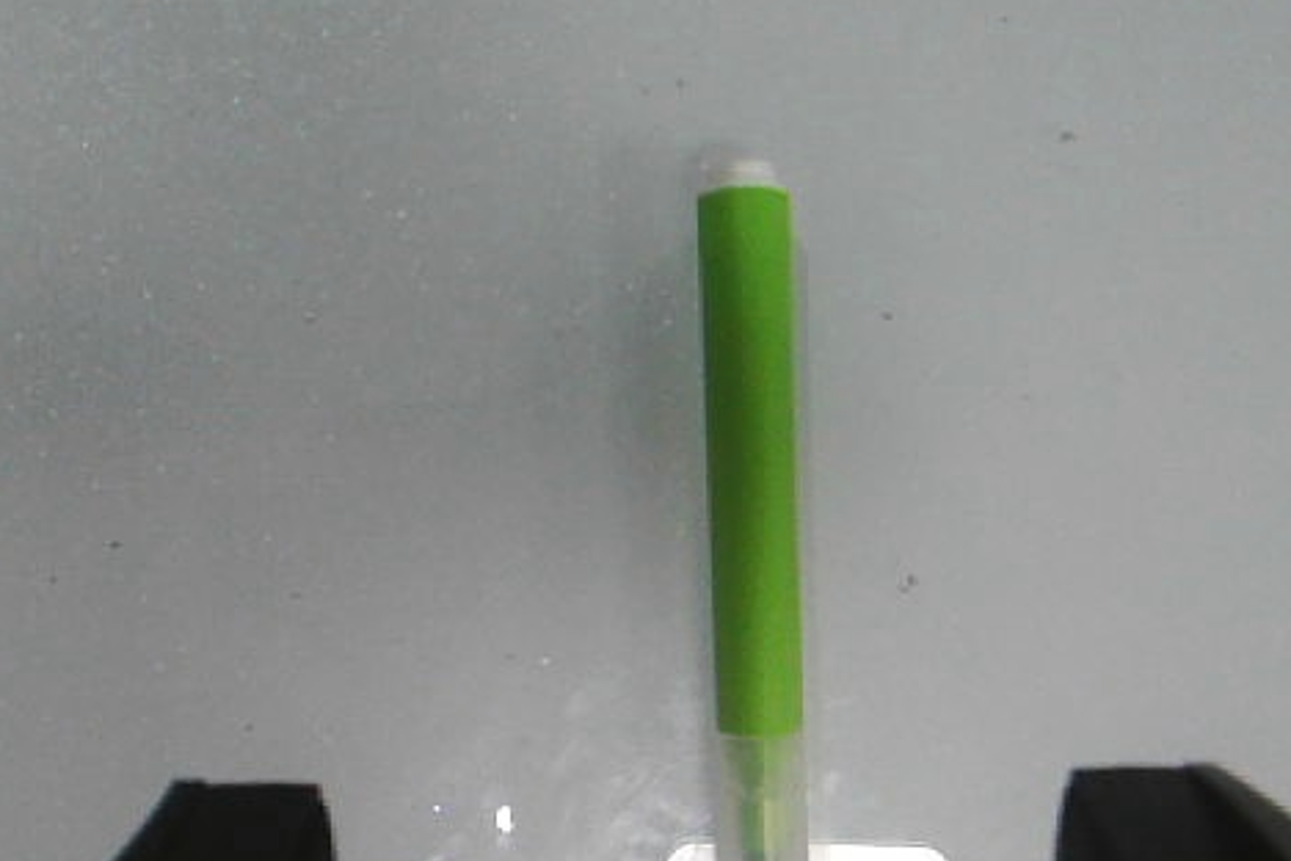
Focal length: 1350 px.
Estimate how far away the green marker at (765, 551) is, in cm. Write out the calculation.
Actual size: about 1.4 cm
Edge pixels: (714, 553), (799, 550)
Size in the image = sqrt((799 - 714)^2 + (553 - 550)^2) = 85 px
Distance from the camera = focal length * actual size / size in the image = 1350 * 1.4 / 85 = 22.2 cm
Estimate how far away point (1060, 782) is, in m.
0.245
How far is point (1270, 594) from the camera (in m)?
0.247
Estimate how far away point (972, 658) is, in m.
0.244
